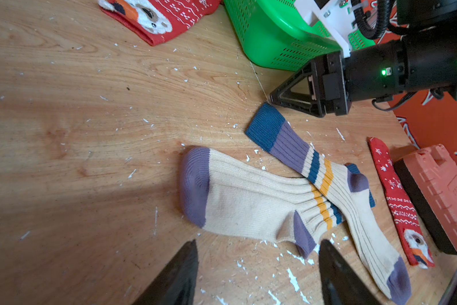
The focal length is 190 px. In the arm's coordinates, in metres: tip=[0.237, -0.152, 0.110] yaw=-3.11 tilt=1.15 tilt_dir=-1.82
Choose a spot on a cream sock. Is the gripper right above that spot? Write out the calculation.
Cream sock: pixel (239, 201)
Where the gripper would land: (197, 263)
Gap right in the picture ≈ 0.033 m
Gap up in the picture ≈ 0.052 m
Picture right, in the arm's axes = (cos(yaw), sin(yaw)) = (cos(-3.11), sin(-3.11)) = (-1.000, -0.032)
Picture up, in the arm's axes = (-sin(yaw), cos(yaw)) = (0.032, -1.000)
Move = gap right × picture right + gap up × picture up = 0.033 × (-1.000, -0.032) + 0.052 × (0.032, -1.000) = (-0.031, -0.053) m
Target = tip + move = (0.237, -0.152) + (-0.031, -0.053) = (0.206, -0.205) m
Distance to move = √((-0.031)² + (-0.053)²) = 0.061 m
Lined up (within 0.02 m)? 0.061 ≥ 0.02, so no
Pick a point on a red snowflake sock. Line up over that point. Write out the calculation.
Red snowflake sock: pixel (404, 213)
Where the gripper would land: (197, 263)
Gap right in the picture ≈ 0.376 m
Gap up in the picture ≈ 0.086 m
Picture right, in the arm's axes = (cos(yaw), sin(yaw)) = (cos(-3.11), sin(-3.11)) = (-1.000, -0.032)
Picture up, in the arm's axes = (-sin(yaw), cos(yaw)) = (0.032, -1.000)
Move = gap right × picture right + gap up × picture up = 0.376 × (-1.000, -0.032) + 0.086 × (0.032, -1.000) = (-0.373, -0.098) m
Target = tip + move = (0.237, -0.152) + (-0.373, -0.098) = (-0.136, -0.250) m
Distance to move = √((-0.373)² + (-0.098)²) = 0.386 m
Already lined up (within 0.02 m)? 0.386 ≥ 0.02, so no
